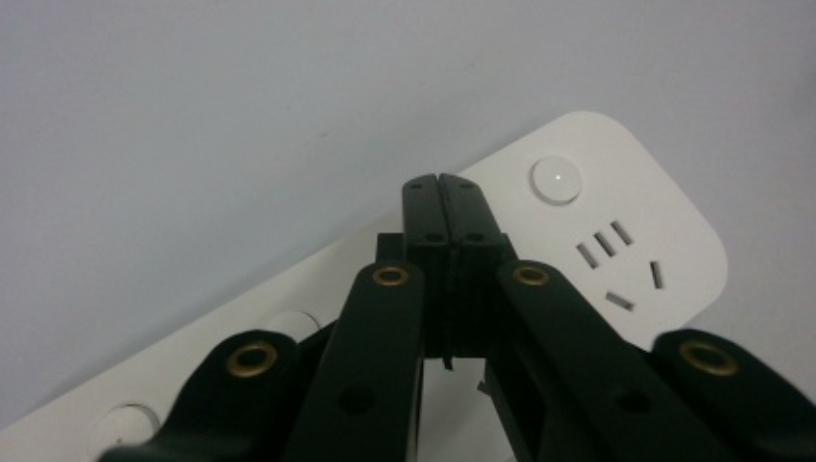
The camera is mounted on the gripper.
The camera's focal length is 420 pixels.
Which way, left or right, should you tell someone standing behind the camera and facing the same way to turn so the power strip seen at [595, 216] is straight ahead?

right

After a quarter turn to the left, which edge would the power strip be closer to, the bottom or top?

top

